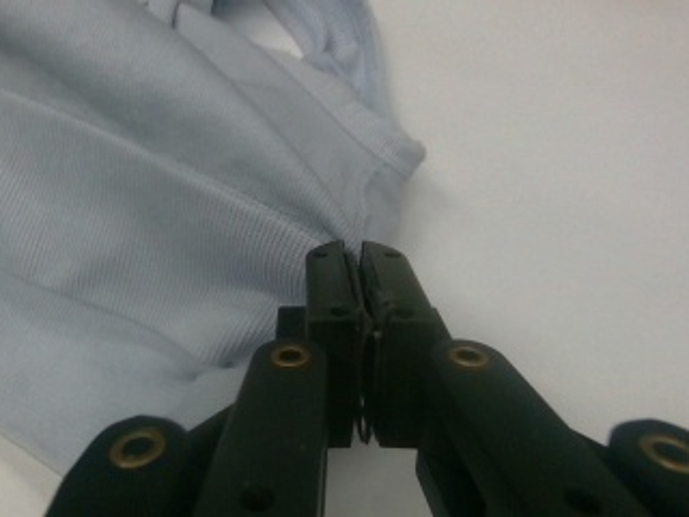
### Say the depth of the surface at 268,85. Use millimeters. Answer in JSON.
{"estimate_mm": 204}

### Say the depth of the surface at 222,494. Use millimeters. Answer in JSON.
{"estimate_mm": 47}

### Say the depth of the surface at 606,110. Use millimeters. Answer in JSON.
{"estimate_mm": 242}

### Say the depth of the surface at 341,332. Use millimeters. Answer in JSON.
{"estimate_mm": 80}

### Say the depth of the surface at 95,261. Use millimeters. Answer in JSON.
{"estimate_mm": 143}

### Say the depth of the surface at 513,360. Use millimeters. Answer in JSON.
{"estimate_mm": 169}

